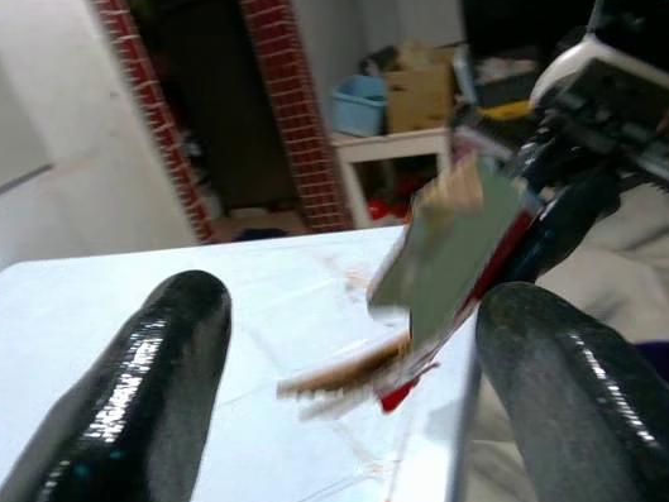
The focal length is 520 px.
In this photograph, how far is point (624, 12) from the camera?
195 millimetres

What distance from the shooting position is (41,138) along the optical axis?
90.3 centimetres

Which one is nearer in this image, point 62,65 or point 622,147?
point 622,147

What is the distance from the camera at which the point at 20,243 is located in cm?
86.5

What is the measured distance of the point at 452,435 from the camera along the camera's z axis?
0.302 meters

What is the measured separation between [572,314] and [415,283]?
0.255ft

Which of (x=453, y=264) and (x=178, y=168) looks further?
(x=178, y=168)

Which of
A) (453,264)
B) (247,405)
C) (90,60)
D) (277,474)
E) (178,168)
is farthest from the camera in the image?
(178,168)

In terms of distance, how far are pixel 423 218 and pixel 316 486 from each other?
0.205 metres

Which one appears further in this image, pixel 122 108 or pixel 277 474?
pixel 122 108

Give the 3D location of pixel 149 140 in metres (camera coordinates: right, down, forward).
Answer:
(-0.415, -0.246, 1.137)

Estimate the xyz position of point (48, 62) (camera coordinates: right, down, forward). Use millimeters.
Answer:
(-527, -347, 925)

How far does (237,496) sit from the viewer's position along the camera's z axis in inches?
11.83

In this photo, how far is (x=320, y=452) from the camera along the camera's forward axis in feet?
1.031

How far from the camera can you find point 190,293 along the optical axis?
8.6cm

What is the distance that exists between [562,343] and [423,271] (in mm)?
82

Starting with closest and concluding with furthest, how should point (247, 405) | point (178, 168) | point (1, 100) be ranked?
point (247, 405) < point (1, 100) < point (178, 168)

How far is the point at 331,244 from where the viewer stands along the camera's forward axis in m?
0.566

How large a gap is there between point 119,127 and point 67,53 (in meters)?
0.166

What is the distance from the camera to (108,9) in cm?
103.1

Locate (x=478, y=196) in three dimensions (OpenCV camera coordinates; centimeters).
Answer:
(4.2, -1.6, 15.1)

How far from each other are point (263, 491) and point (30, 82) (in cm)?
89.3

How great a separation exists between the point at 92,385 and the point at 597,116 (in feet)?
0.708
